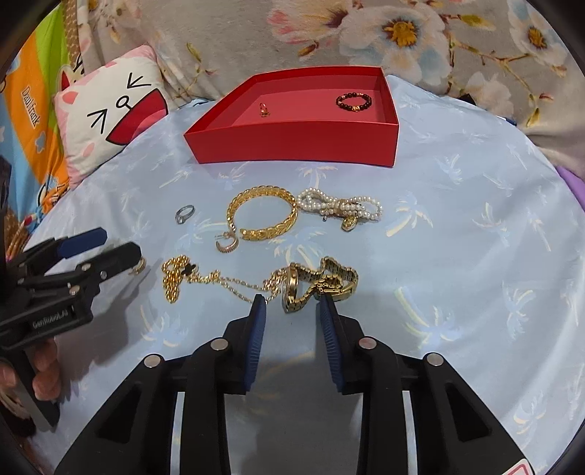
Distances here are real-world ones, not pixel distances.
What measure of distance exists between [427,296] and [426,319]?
0.02 meters

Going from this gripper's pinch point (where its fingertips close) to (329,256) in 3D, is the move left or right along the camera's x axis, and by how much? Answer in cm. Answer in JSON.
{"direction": "right", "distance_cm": 2.2}

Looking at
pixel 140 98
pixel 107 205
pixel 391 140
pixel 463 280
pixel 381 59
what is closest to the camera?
pixel 463 280

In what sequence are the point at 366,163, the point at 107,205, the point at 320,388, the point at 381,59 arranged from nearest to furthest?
the point at 320,388
the point at 366,163
the point at 107,205
the point at 381,59

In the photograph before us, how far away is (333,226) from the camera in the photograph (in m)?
0.17

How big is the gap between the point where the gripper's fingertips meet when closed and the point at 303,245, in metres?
0.05

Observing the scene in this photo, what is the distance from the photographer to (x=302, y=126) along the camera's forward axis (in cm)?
19.0

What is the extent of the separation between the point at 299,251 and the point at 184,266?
8.8 cm

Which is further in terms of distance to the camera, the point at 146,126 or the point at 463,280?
the point at 146,126

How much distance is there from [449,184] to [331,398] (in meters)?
0.21

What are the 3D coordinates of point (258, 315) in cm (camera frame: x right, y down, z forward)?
(-1.7, 3.3, 10.3)

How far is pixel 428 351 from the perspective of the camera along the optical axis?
9.9cm

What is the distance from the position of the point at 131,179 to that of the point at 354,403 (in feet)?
1.29

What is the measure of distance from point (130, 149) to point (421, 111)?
0.60 meters

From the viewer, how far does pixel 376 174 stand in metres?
0.20

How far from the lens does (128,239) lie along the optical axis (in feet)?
0.62

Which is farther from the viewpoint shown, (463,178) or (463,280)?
(463,178)

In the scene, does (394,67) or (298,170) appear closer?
(298,170)

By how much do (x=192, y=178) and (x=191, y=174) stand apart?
1.2 centimetres

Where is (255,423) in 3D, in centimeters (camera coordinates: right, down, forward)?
(-1.9, 9.0, 8.7)

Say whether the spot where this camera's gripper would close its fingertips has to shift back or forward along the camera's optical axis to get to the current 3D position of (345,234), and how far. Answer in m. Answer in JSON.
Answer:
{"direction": "forward", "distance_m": 0.031}

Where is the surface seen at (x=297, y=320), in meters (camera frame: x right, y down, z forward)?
(0.002, 0.042, 0.124)

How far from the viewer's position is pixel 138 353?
0.375ft

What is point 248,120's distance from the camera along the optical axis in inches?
12.43

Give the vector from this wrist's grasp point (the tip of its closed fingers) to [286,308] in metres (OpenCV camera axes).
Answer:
(-0.006, 0.000, 0.000)

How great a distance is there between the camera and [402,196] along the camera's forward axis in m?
0.18

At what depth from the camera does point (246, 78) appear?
43.2 centimetres
